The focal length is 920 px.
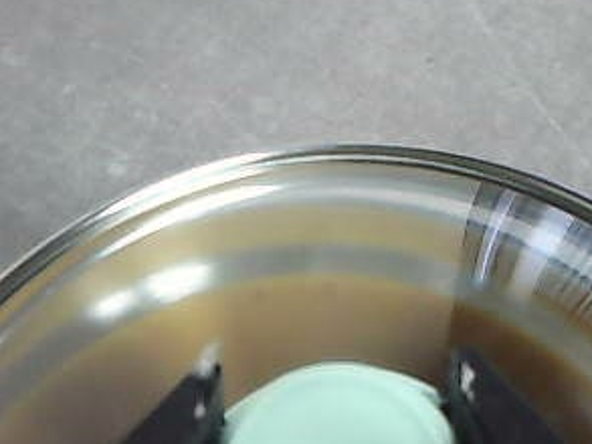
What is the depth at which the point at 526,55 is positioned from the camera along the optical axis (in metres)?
0.39

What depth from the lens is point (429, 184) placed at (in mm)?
177

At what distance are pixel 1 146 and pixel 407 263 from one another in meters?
0.25

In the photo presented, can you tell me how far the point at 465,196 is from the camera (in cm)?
17.6

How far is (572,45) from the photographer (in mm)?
390

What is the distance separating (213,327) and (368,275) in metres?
0.03

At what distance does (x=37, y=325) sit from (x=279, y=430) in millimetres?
74

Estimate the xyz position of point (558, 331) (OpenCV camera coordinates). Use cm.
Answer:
(4.8, 2.0, 16.8)

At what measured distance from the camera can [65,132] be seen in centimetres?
38.3

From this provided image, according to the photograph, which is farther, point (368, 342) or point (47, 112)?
point (47, 112)

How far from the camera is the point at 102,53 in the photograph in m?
0.41

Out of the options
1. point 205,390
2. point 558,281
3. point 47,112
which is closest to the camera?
point 205,390

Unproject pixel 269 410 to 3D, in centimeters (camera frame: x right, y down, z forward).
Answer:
(-0.3, 2.1, 10.4)

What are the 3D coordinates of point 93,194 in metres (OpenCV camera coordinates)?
(-0.079, -0.011, 0.364)

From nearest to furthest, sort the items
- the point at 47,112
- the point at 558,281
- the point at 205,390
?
1. the point at 205,390
2. the point at 558,281
3. the point at 47,112

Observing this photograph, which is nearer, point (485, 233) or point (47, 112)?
point (485, 233)

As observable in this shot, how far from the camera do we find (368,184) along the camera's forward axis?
178 millimetres

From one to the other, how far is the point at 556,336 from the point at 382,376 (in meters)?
0.07

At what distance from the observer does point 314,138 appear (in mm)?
372

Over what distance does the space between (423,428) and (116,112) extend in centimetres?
30.9

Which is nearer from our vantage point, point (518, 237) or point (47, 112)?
point (518, 237)

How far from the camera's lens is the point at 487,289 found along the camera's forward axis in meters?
0.17

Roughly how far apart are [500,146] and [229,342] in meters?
0.22
